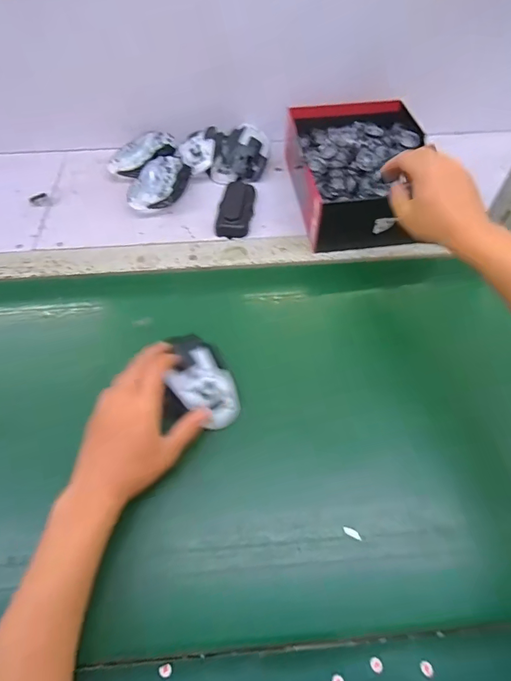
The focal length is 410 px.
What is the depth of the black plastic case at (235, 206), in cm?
62.0
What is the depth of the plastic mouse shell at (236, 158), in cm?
67.6
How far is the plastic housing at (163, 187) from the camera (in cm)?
64.3
